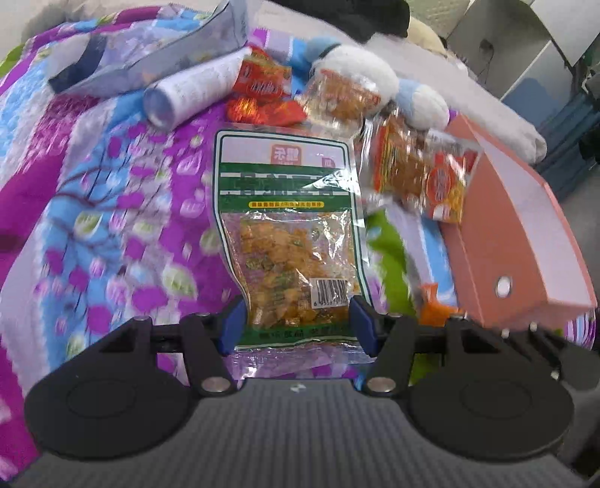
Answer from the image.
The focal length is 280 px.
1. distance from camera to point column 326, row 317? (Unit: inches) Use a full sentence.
In this image, the depth of point column 326, row 317 is roughly 6 inches.
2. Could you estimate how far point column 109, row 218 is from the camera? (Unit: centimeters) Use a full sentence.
The camera sees point column 109, row 218 at a depth of 19 centimeters.
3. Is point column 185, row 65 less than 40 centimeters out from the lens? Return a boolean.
true
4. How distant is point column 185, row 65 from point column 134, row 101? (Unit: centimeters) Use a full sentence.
From point column 134, row 101 to point column 185, row 65 it is 7 centimeters.
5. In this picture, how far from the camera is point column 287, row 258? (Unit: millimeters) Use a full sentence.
Point column 287, row 258 has a depth from the camera of 152 millimeters.
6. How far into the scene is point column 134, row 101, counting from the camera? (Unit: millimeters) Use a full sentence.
The z-distance from the camera to point column 134, row 101 is 248 millimeters.
